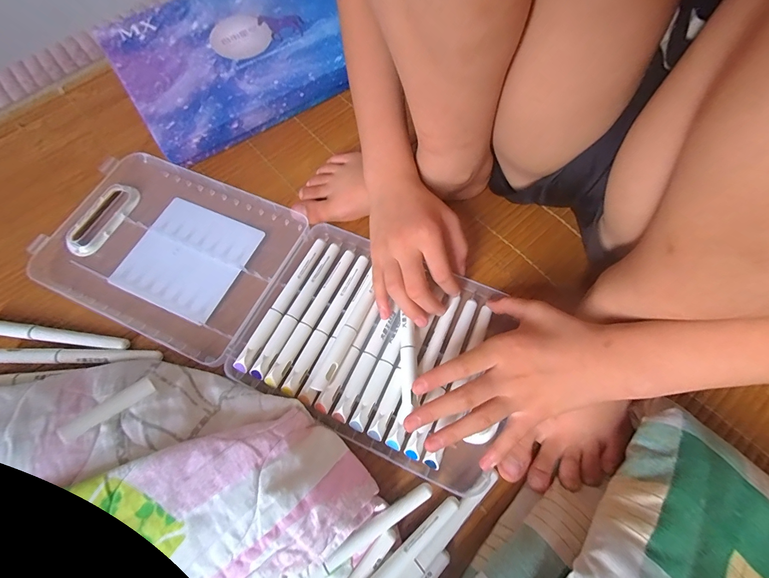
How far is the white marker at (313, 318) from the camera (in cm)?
29.6
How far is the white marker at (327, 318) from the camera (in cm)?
28.8
